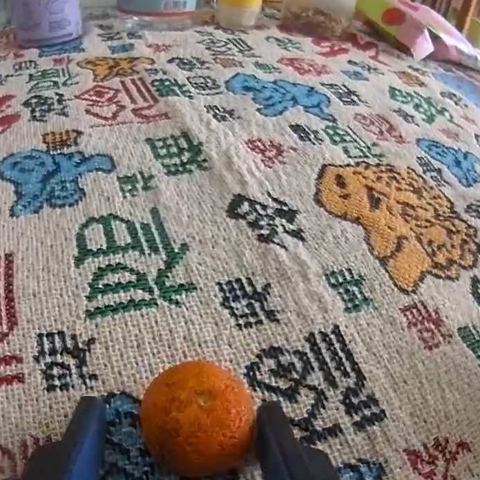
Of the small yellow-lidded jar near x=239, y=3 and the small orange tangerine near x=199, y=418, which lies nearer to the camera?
I'd say the small orange tangerine.
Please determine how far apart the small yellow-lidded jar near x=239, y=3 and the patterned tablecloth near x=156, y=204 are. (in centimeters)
Straight line: 31.0cm.
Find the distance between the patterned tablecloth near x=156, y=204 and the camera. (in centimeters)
Around 18.8cm.
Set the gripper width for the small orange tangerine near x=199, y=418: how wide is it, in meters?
0.031m or so.
